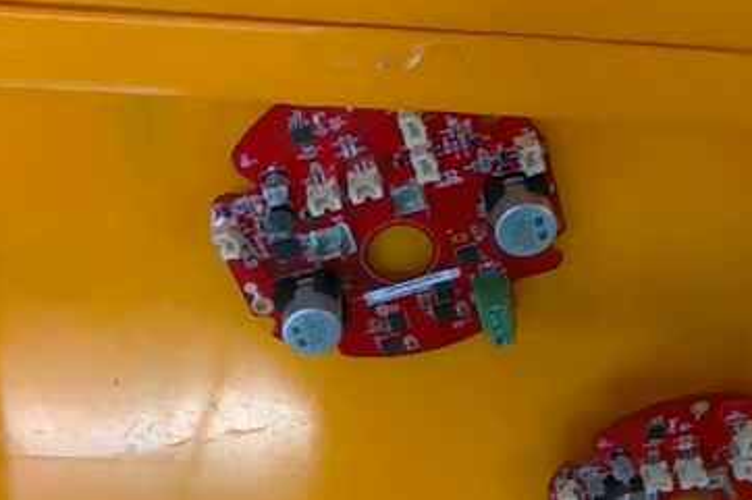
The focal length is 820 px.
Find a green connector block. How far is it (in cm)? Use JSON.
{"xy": [493, 297], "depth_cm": 22.6}
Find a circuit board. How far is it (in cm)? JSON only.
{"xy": [327, 191], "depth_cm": 21.1}
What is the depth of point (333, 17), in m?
0.145
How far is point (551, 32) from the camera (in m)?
0.148
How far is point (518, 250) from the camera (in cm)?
20.8
